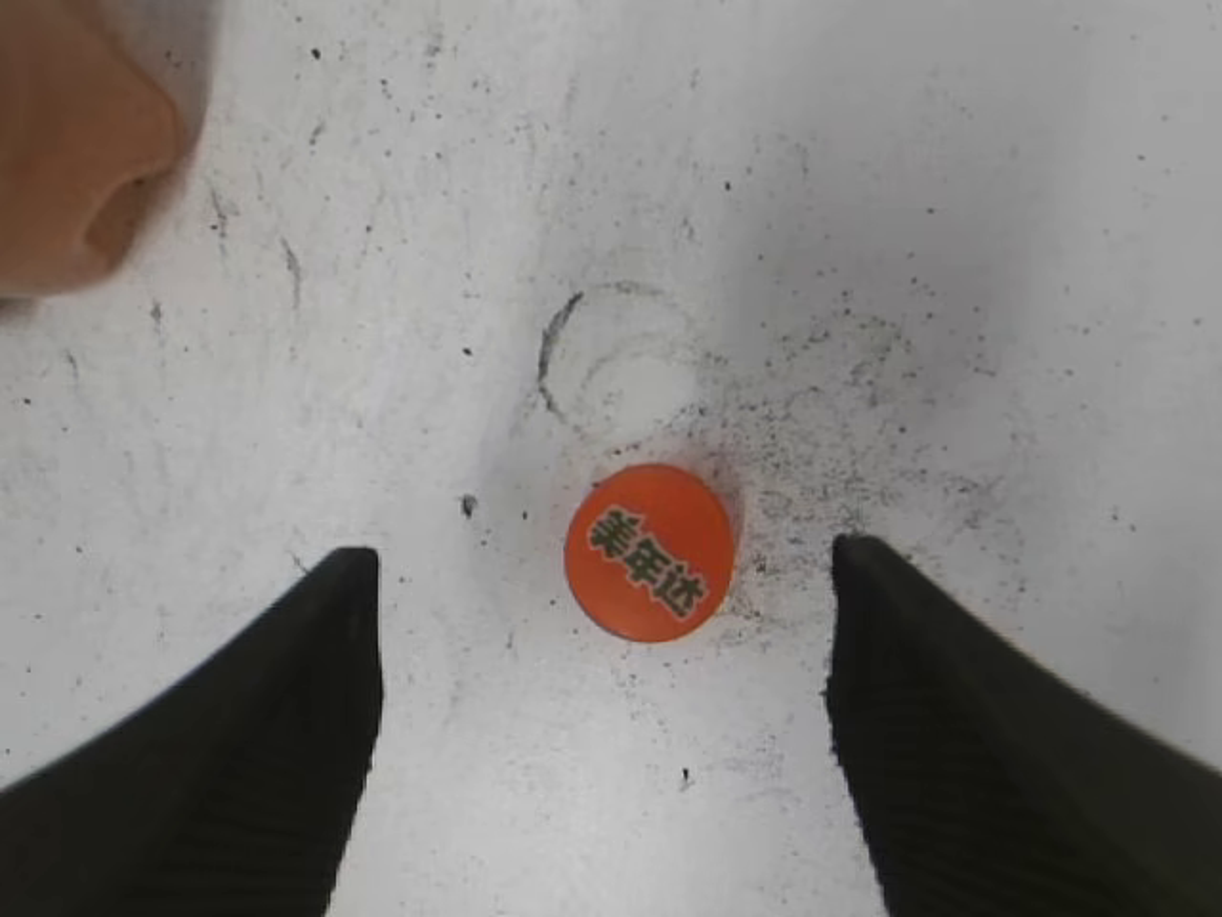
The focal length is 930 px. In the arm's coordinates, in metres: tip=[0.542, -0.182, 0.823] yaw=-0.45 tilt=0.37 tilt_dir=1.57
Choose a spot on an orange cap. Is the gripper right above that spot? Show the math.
Orange cap: pixel (652, 539)
Where the gripper would land: (638, 554)
Offset right in the image ≈ 0.002 m
Offset up in the image ≈ 0.002 m
Image right, in the arm's axes = (cos(yaw), sin(yaw)) = (cos(-0.45), sin(-0.45)) = (0.900, -0.435)
Image up, in the arm's axes = (-sin(yaw), cos(yaw)) = (0.435, 0.900)
Move = offset right × image right + offset up × image up = 0.002 × (0.900, -0.435) + 0.002 × (0.435, 0.900) = (0.003, 0.001) m
Goal = tip + move = (0.542, -0.182) + (0.003, 0.001) = (0.545, -0.181) m
Length of the move = √(0.003² + 0.001²) = 0.003 m
Lined up (within 0.02 m)? 0.003 < 0.02, so yes
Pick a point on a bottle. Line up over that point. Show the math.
Bottle: pixel (90, 128)
Where the gripper would land: (638, 554)
Offset right in the image ≈ -0.089 m
Offset up in the image ≈ 0.069 m
Image right, in the arm's axes = (cos(yaw), sin(yaw)) = (cos(-0.45), sin(-0.45)) = (0.900, -0.435)
Image up, in the arm's axes = (-sin(yaw), cos(yaw)) = (0.435, 0.900)
Move = offset right × image right + offset up × image up = -0.089 × (0.900, -0.435) + 0.069 × (0.435, 0.900) = (-0.050, 0.101) m
Goal = tip + move = (0.542, -0.182) + (-0.050, 0.101) = (0.492, -0.081) m
Length of the move = √((-0.050)² + 0.101²) = 0.113 m
Lined up before the move (within 0.02 m)? 0.113 ≥ 0.02, so no
